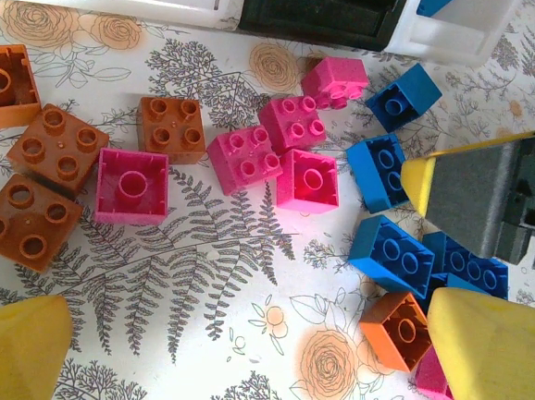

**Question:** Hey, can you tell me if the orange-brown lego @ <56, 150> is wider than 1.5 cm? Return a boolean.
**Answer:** True

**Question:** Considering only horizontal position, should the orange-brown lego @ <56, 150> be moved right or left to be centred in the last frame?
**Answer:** Right.

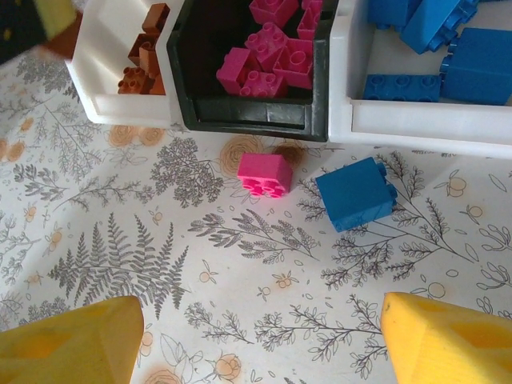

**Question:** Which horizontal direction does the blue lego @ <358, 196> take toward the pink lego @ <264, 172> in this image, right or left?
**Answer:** Left.

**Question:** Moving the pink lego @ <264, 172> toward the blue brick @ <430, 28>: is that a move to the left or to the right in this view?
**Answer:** Right.

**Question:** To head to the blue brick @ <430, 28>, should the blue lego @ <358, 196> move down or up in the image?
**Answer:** Up.

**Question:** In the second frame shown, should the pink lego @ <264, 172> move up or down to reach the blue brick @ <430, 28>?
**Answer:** Up.

